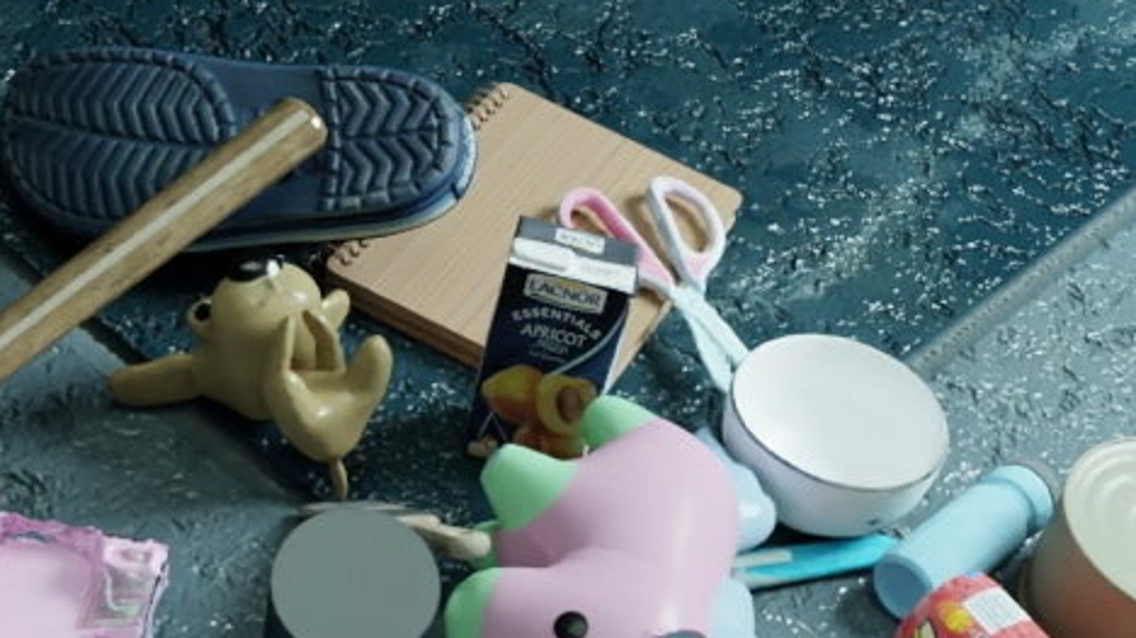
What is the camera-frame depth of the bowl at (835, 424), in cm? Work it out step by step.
Opposite edges: (720, 432), (950, 433)
Physical span across the line of sight ~ 11.6 cm
Apparent span = sqrt((950 - 720)**2 + (433 - 432)**2) = 230 px
Focal length ~ 2230 px
Depth = focal length * physical span / apparent span = 2230 * 11.6 / 230 = 112.5 cm
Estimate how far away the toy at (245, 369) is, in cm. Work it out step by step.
Opposite edges: (109, 381), (349, 487)
Physical span across the line of sight ~ 12.5 cm
Apparent span = sqrt((349 - 109)**2 + (487 - 381)**2) = 262 px
Depth = focal length * physical span / apparent span = 2230 * 12.5 / 262 = 106.4 cm
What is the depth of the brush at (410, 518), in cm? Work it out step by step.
Opposite edges: (305, 504), (488, 556)
Physical span across the line of sight ~ 8.6 cm
Apparent span = sqrt((488 - 305)**2 + (556 - 504)**2) = 190 px
Depth = focal length * physical span / apparent span = 2230 * 8.6 / 190 = 100.9 cm
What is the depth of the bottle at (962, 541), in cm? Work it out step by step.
Opposite edges: (881, 605), (1048, 481)
Physical span across the line of sight ~ 10.5 cm
Apparent span = sqrt((1048 - 881)**2 + (605 - 481)**2) = 208 px
Depth = focal length * physical span / apparent span = 2230 * 10.5 / 208 = 112.6 cm
